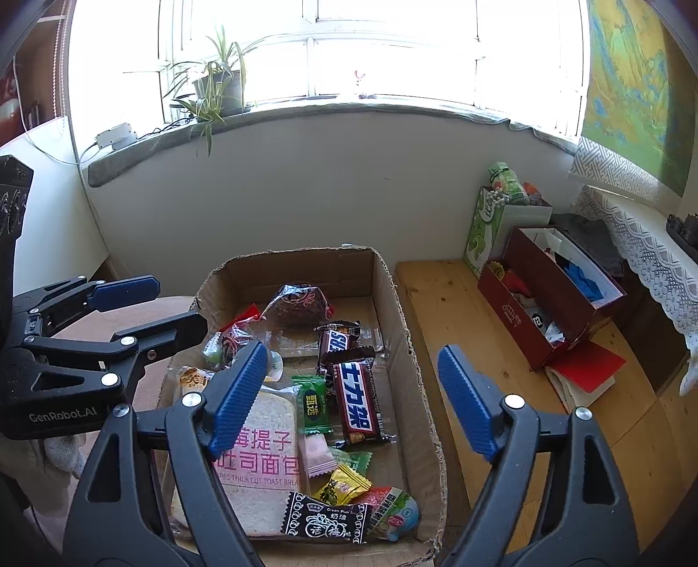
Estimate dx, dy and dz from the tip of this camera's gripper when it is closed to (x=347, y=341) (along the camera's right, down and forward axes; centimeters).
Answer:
(-0.4, 2.0, 9.5)

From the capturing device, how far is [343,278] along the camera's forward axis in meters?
0.283

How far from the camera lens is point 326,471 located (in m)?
0.145

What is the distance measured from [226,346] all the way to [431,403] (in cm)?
44.5

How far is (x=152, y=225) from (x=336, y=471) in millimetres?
773

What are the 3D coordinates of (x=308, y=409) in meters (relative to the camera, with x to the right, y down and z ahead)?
(-0.031, 0.099, 0.179)

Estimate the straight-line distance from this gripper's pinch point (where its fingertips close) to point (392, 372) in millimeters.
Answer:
93

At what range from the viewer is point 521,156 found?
584mm

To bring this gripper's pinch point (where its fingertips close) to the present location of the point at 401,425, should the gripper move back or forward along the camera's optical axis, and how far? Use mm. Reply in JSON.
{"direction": "forward", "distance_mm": 45}

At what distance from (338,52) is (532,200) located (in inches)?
42.21

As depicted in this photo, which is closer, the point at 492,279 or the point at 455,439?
the point at 455,439

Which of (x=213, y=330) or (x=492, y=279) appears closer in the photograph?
(x=213, y=330)

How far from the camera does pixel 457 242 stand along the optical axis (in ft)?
2.487

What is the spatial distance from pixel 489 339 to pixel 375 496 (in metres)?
0.526

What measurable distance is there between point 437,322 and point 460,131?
0.468 meters

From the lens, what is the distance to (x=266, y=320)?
0.766 ft

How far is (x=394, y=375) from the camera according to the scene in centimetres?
20.0

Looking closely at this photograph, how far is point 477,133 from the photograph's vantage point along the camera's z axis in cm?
55.0

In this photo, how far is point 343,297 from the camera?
0.295 metres

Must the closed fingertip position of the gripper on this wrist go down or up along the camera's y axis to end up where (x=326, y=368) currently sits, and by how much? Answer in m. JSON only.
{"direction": "down", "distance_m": 0.036}

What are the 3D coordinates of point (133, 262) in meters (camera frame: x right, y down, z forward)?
(-0.712, -0.040, 0.666)

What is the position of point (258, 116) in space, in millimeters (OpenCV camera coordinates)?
(-204, -349, 495)

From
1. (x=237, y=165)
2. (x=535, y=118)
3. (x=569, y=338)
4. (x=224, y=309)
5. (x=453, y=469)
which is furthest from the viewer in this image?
(x=535, y=118)

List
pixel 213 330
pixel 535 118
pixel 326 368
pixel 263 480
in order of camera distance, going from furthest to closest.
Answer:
pixel 535 118 > pixel 213 330 > pixel 326 368 > pixel 263 480

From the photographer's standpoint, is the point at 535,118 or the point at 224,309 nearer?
the point at 224,309

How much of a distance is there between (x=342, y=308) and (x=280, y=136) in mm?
449

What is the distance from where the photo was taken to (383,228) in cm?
70.5
